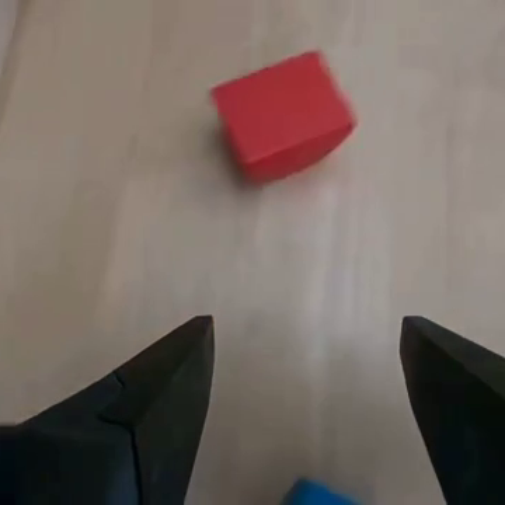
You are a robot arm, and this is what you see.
claw tip to the red block at (285, 114) distance (centimetres): 7.0
